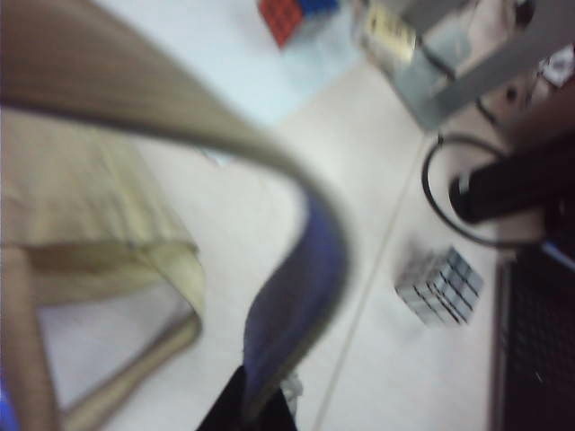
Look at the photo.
Operator: Confirm or deny: the silver cube at pixel (440, 287) is wider than 3.9 centimeters.
Robot: yes
Operator: quick check: the silver cube at pixel (440, 287) or the keyboard at pixel (539, 351) closer to cam?
Robot: the silver cube
